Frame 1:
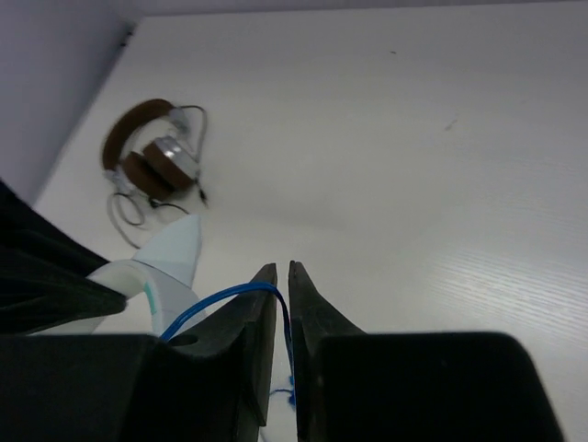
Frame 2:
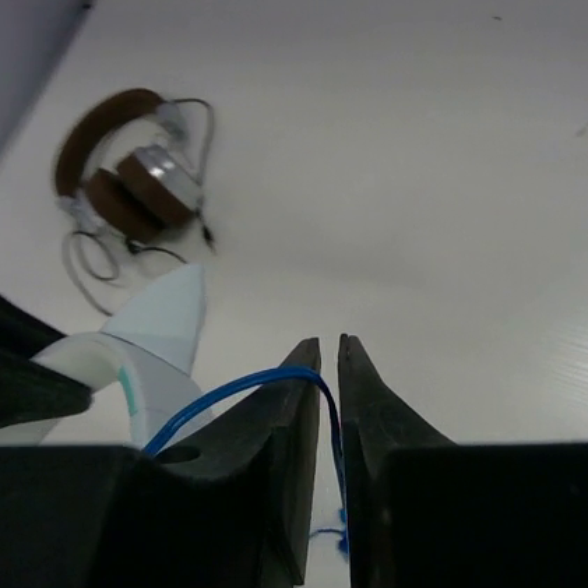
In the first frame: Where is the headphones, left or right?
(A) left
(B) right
A
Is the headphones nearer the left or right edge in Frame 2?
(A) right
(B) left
B
